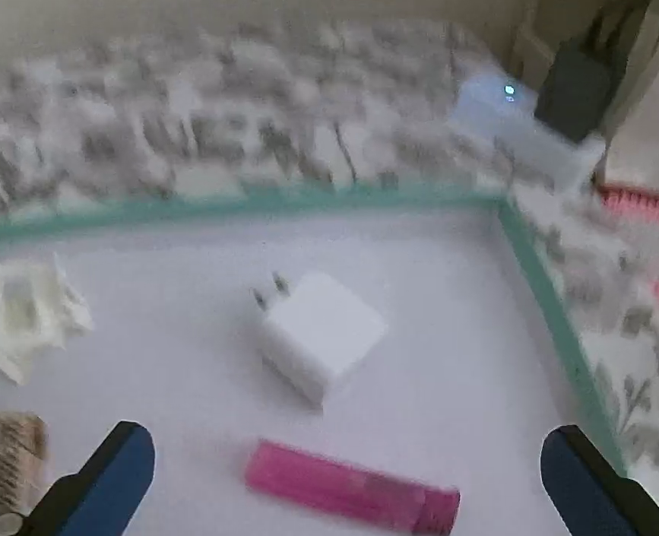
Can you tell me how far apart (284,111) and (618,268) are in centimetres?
25.2

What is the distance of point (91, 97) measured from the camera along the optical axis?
0.334 m

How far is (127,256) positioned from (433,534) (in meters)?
0.197

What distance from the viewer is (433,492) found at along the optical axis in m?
0.157

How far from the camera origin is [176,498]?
6.30 inches

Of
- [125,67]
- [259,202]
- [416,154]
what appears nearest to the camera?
[259,202]

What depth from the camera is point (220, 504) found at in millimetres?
161

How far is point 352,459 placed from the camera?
176 millimetres

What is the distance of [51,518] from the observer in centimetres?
6.3

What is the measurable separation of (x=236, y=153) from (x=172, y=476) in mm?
199

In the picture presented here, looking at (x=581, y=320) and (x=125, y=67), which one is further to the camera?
(x=125, y=67)

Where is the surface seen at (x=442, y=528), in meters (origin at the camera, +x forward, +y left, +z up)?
(0.149, -0.041, -0.095)

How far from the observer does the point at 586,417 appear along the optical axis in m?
0.175

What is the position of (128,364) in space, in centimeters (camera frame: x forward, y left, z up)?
(19.4, 9.1, -4.2)

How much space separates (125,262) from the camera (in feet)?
0.748

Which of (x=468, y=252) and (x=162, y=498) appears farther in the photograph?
(x=468, y=252)

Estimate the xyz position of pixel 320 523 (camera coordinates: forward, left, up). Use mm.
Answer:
(159, 4, -97)

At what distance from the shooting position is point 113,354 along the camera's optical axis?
0.643 ft

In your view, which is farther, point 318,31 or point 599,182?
point 318,31

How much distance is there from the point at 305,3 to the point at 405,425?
0.449 m

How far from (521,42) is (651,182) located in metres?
0.277

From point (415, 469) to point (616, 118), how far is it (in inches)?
11.58

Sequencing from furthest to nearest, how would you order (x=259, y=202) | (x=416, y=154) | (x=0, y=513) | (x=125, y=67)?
(x=125, y=67) > (x=416, y=154) > (x=259, y=202) > (x=0, y=513)
